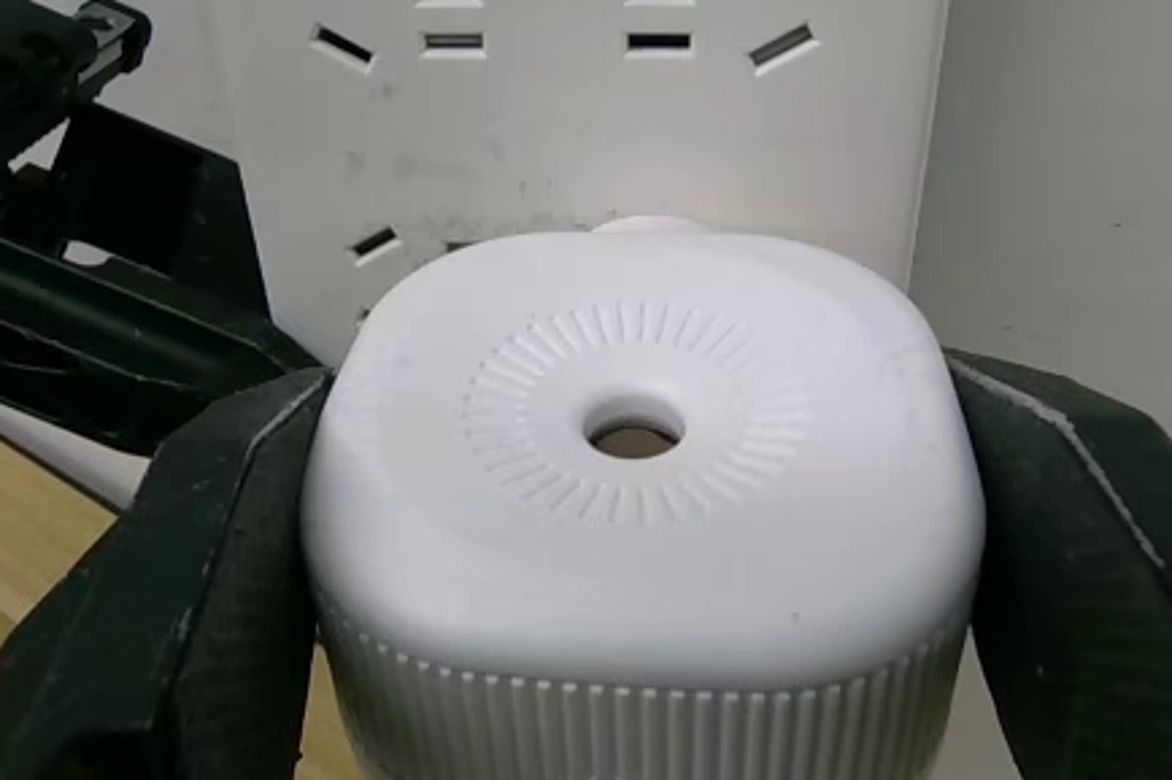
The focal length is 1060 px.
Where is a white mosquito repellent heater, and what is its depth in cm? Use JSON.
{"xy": [619, 643], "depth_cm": 7.1}
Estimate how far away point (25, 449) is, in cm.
43.9
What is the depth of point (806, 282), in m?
0.099
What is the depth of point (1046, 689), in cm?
7.6
